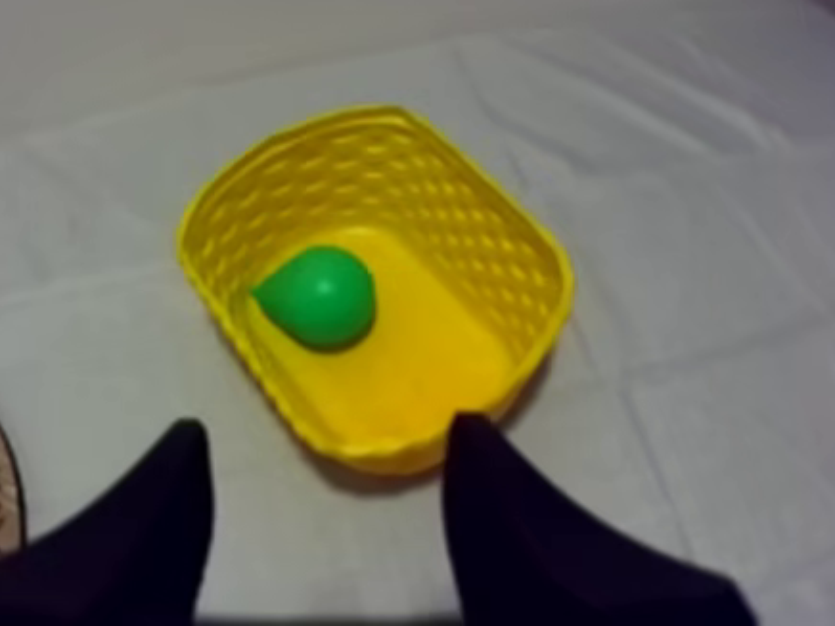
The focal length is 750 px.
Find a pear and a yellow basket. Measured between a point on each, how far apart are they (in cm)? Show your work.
Pear: at (316, 299), depth ≈ 46.6 cm
Yellow basket: at (357, 182), depth ≈ 51.2 cm
Difference across the image ≈ 8.2 cm
Depth difference = 51.2 - 46.6 = 4.6 cm
Straight-line distance = √(difference across the image² + depth difference²) = √(8.2² + 4.6²) = 9.4 cm
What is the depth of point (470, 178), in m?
0.45
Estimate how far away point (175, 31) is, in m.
0.60
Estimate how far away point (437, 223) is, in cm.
49.4
